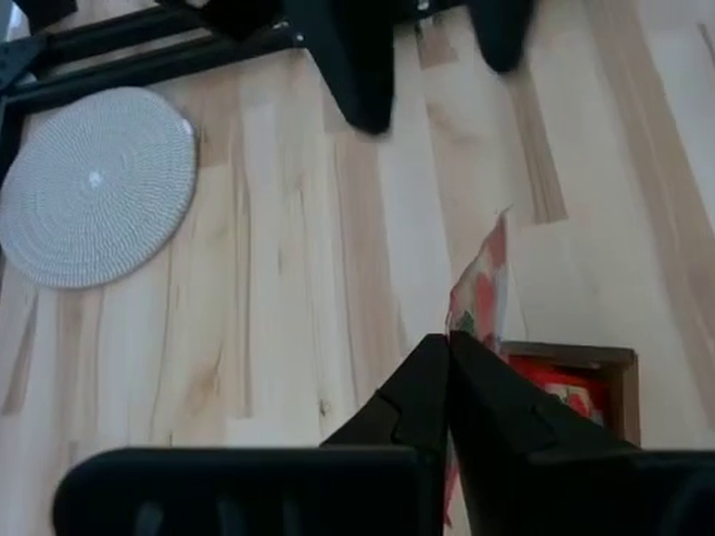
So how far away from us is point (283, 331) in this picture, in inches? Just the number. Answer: 14.3
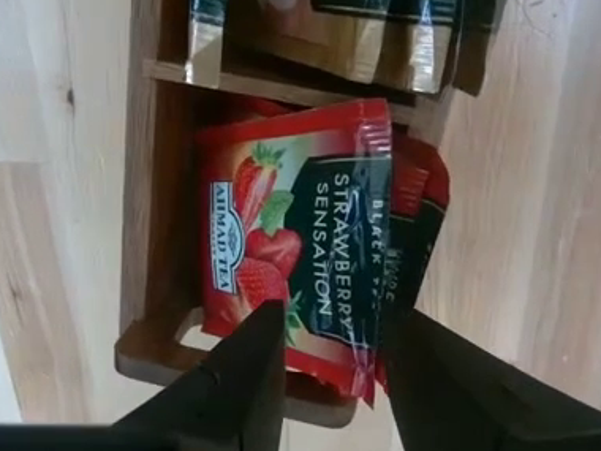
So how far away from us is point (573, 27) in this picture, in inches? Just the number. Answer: 6.0
